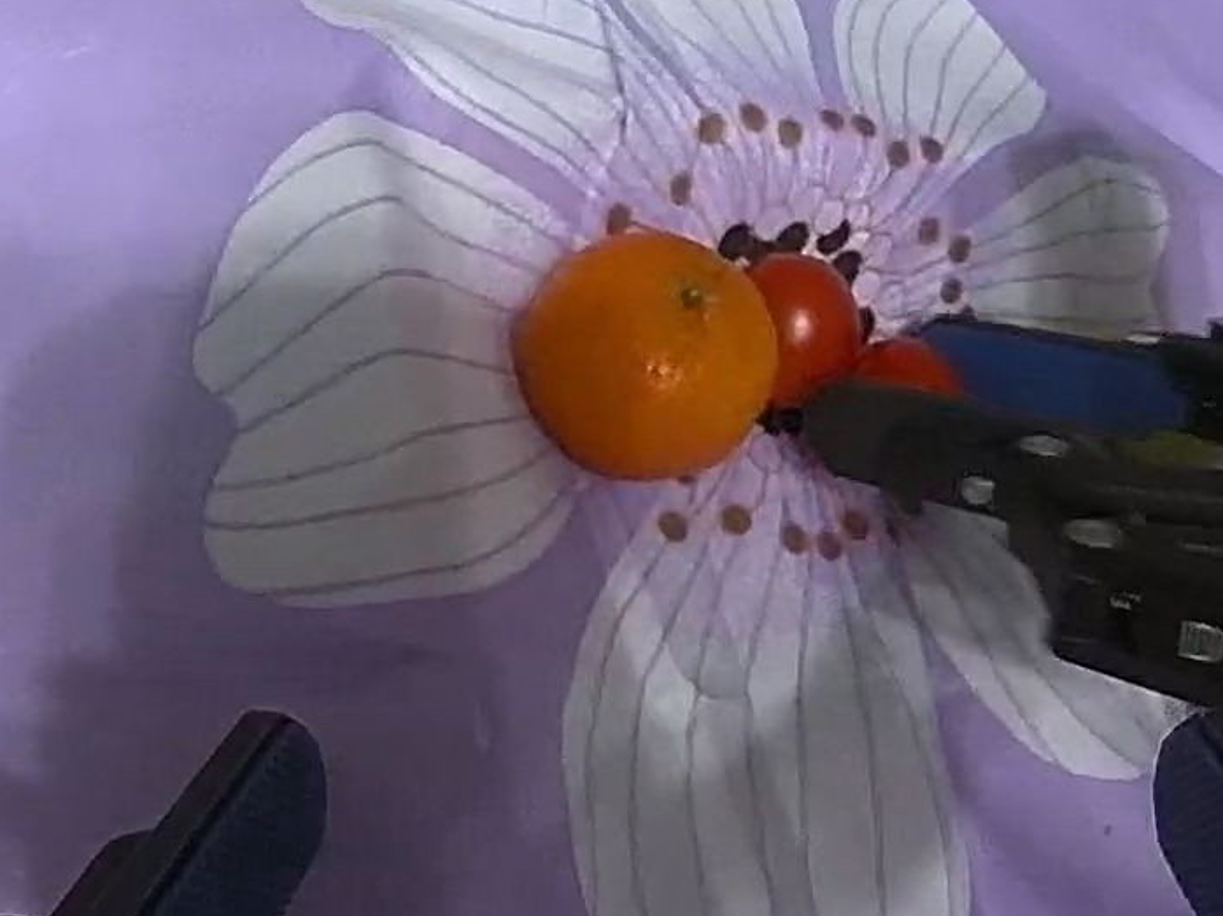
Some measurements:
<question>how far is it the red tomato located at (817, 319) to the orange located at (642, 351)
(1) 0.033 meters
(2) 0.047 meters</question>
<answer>2</answer>
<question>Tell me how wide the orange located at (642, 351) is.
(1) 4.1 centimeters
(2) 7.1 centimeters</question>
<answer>1</answer>
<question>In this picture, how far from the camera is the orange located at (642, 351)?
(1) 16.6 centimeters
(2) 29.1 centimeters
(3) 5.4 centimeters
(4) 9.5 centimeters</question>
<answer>1</answer>
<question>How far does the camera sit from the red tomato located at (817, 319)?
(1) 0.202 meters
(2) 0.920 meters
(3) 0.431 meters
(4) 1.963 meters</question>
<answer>1</answer>
